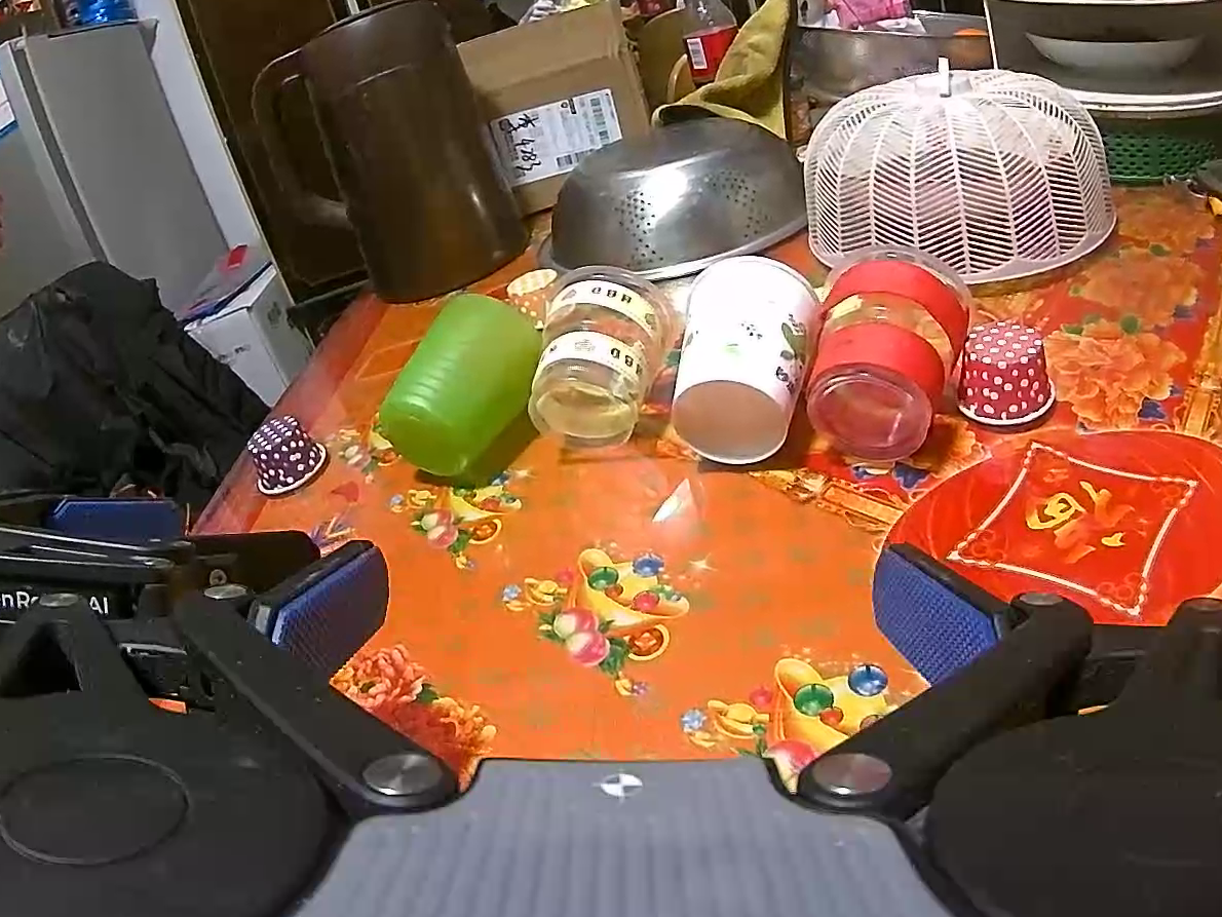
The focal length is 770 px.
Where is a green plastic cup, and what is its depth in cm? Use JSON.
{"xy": [458, 386], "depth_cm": 36.4}
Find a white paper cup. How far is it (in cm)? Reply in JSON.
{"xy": [745, 358], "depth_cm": 30.7}
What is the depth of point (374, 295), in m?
0.686
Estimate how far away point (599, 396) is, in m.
0.354
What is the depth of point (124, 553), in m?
0.140
